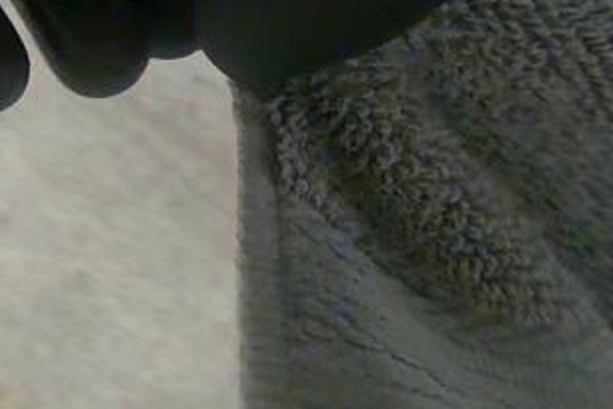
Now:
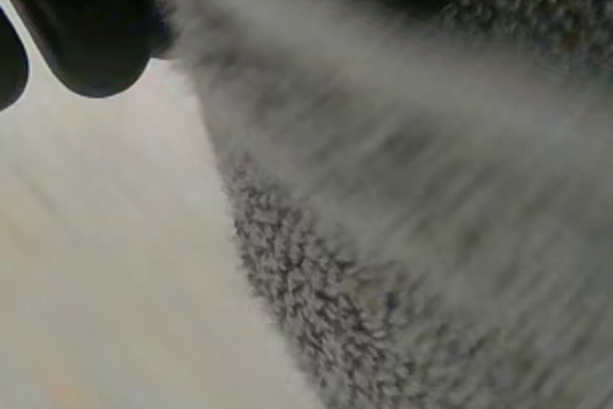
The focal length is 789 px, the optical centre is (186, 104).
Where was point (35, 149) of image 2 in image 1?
out of view
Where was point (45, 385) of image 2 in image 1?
out of view
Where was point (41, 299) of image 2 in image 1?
out of view
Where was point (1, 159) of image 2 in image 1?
out of view
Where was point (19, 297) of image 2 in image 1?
out of view
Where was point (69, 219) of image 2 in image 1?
out of view
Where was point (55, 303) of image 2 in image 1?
out of view
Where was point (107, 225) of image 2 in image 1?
out of view
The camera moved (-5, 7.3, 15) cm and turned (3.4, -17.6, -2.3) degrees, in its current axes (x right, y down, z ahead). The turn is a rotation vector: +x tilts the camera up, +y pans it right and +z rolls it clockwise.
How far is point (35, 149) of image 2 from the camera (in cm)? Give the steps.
In image 1: out of view, so can't triangulate
Depth by eye ≈ 56.8 cm
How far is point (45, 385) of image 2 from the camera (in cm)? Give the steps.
In image 1: out of view, so can't triangulate
Depth by eye ≈ 51.3 cm
